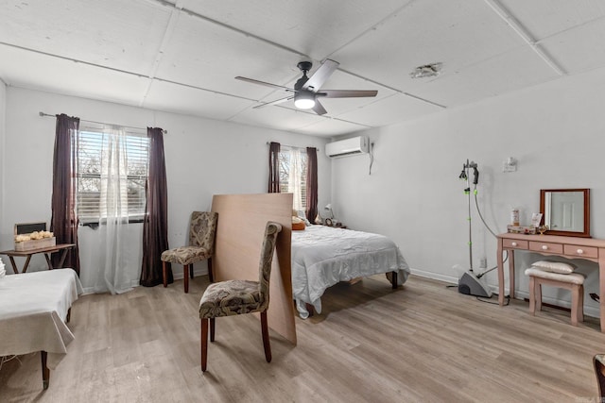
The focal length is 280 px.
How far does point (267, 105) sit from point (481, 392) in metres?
3.47

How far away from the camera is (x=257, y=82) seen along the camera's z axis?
7.89 feet

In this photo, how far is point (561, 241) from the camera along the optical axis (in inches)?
112

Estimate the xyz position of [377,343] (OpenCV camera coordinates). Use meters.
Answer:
(0.65, 1.24, 2.46)

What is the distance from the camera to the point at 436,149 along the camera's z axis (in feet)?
14.2

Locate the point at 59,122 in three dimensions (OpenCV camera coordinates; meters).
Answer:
(-2.95, -0.96, 3.43)

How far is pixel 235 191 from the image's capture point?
488cm

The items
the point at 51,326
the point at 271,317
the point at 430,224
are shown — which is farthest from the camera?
the point at 430,224

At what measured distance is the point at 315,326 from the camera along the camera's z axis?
2.80 meters

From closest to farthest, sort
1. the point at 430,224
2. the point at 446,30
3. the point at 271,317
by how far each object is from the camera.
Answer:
1. the point at 446,30
2. the point at 271,317
3. the point at 430,224

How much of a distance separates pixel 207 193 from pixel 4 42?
2.73 meters

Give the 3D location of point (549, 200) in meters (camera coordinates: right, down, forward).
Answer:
(2.85, -0.01, 3.26)

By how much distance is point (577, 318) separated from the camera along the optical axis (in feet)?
9.03

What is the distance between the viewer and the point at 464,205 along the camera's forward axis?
400 centimetres

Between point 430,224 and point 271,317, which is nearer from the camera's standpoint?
point 271,317

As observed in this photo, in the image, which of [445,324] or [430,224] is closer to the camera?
[445,324]

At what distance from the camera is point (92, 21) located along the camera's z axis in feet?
6.65

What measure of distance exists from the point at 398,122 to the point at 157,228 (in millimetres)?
4165

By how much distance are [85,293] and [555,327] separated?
5.31m

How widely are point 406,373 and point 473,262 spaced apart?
8.30 ft

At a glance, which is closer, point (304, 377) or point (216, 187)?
point (304, 377)

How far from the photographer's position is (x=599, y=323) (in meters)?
2.80

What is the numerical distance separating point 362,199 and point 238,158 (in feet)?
8.08
